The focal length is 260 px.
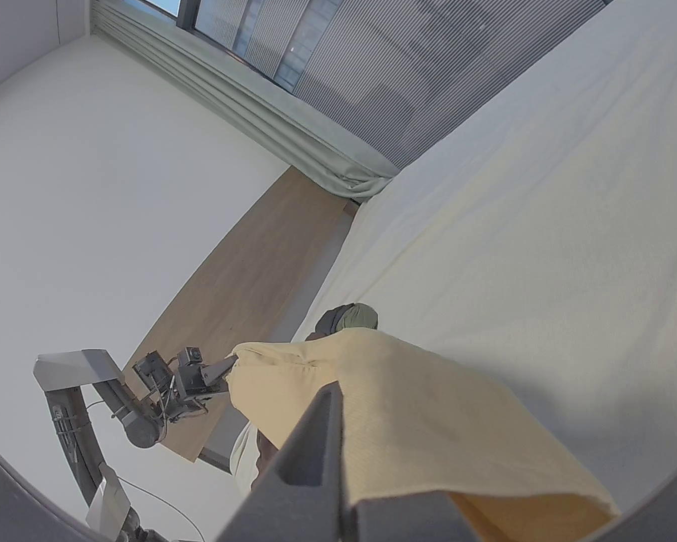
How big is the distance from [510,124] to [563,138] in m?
0.251

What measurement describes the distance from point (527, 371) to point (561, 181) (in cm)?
29.9

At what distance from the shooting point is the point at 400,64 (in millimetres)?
945

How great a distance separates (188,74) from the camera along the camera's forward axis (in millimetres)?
1098

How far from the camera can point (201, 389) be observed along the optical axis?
41.1cm

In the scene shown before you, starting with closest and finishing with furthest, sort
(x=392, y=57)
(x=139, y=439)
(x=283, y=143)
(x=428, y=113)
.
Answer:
(x=139, y=439) < (x=392, y=57) < (x=428, y=113) < (x=283, y=143)

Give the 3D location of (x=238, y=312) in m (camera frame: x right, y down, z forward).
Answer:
(-0.409, 0.173, 1.032)

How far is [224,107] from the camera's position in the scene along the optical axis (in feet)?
3.991

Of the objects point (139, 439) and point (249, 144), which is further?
point (249, 144)

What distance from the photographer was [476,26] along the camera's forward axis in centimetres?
69.6

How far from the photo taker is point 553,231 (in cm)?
29.6

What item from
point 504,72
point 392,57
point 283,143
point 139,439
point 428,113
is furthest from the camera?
point 283,143

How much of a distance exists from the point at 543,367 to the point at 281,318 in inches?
39.23

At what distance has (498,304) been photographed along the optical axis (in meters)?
0.328

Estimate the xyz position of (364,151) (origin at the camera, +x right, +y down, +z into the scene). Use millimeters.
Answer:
(132, -607, 1240)

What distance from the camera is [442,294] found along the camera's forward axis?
17.64 inches

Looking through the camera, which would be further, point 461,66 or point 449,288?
point 461,66

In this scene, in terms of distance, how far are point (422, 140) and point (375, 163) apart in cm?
27.4

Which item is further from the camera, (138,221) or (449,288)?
(138,221)

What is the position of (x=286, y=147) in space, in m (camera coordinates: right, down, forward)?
(-0.278, -0.645, 1.272)

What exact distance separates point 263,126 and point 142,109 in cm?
74.1

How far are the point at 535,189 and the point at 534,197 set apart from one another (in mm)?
20

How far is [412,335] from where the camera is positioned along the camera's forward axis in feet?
1.498
